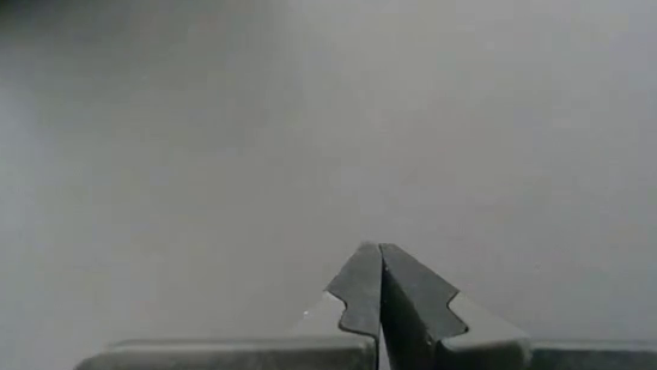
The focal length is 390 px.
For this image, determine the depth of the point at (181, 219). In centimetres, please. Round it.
21 centimetres
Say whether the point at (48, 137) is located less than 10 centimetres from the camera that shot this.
no
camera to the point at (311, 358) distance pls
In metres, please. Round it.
0.03 metres
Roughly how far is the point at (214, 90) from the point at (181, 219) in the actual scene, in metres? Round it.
0.08 metres
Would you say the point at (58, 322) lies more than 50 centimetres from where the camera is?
no
